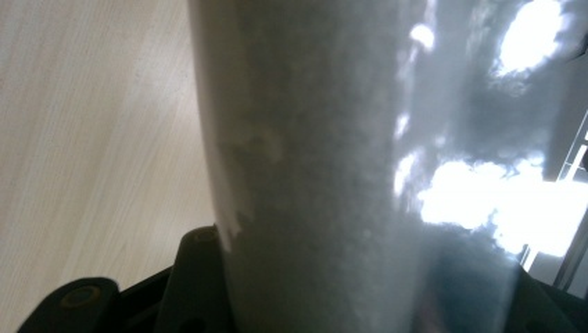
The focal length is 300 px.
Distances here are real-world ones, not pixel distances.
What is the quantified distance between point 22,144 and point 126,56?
0.09 meters

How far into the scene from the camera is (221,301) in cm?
5.9

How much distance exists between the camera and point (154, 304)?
0.07m

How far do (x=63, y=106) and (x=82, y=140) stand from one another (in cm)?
3.0

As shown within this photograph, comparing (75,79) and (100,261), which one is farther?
(100,261)

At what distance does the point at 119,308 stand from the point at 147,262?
13.37 inches

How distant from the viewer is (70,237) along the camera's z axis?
22.2 cm

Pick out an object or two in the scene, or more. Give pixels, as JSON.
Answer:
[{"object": "bag", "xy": [333, 139]}]

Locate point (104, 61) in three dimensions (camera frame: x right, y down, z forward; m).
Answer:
(-0.124, -0.069, 0.196)

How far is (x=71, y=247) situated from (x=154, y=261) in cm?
15.7

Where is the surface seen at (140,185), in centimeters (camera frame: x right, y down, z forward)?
(-14.4, 1.8, 28.3)

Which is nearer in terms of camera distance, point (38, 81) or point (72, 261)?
point (38, 81)

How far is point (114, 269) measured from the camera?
29.6 centimetres

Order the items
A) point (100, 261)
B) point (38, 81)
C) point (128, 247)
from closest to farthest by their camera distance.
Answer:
point (38, 81)
point (100, 261)
point (128, 247)

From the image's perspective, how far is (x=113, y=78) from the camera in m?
0.21

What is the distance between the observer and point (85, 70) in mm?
185

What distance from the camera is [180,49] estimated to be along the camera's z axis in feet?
0.88

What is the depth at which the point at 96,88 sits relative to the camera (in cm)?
19.7
